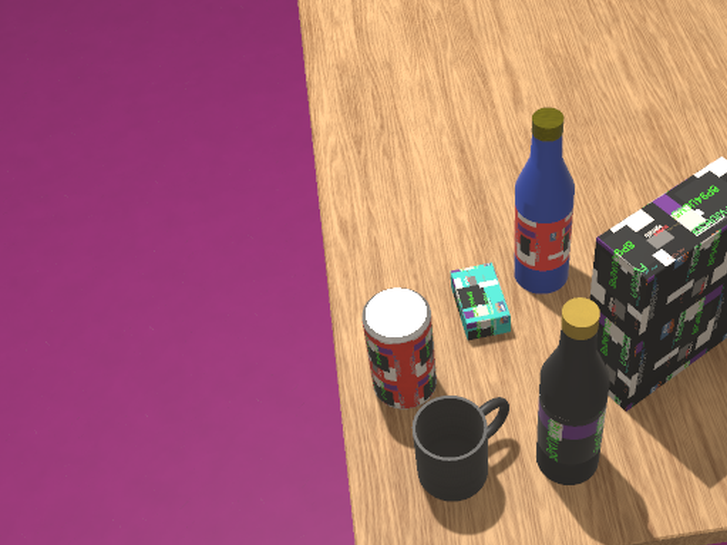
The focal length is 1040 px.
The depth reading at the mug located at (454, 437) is 40.4 inches.
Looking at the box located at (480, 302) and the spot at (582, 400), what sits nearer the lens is the spot at (582, 400).
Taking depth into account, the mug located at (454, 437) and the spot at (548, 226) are 9.1 inches apart.
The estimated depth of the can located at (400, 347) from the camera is 38.3 inches.
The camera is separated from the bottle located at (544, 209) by 40.6 inches.
